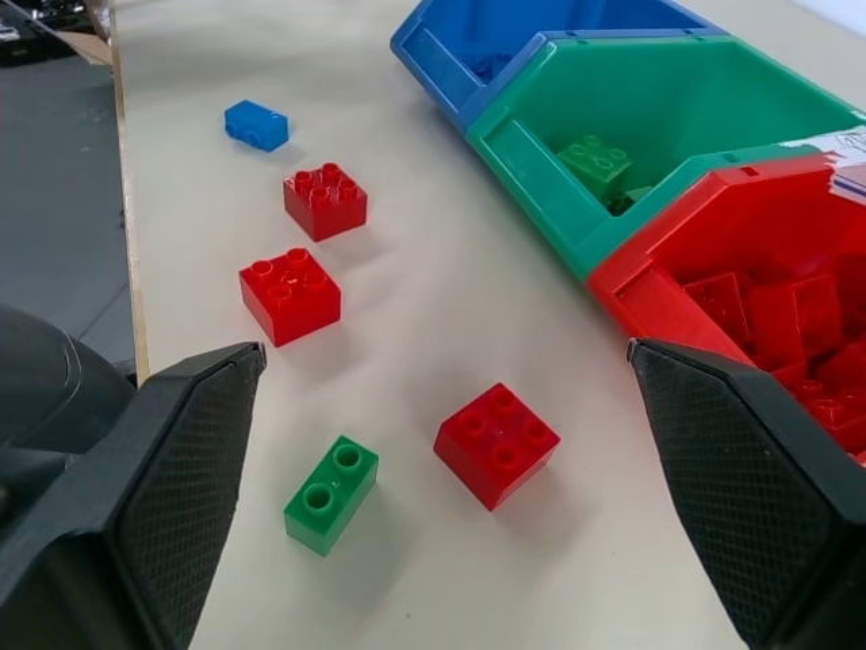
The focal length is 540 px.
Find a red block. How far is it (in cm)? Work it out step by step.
Position in the image: (494, 443)
Opposite edges: (459, 476), (529, 411)
Size in the image = √((529 − 459)² + (476 − 411)²) = 96 px
True size ≈ 3.4 cm
Depth = focal length × true size ÷ size in the image = 540 × 3.4 ÷ 96 = 19.1 cm
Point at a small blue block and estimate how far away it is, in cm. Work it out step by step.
Position in the image: (253, 125)
Opposite edges: (248, 144), (264, 107)
Size in the image = √((264 − 248)² + (144 − 107)²) = 40 px
True size ≈ 2.4 cm
Depth = focal length × true size ÷ size in the image = 540 × 2.4 ÷ 40 = 32.4 cm
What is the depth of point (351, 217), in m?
0.276
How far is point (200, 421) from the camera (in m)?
0.073
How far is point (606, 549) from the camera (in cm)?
18.6
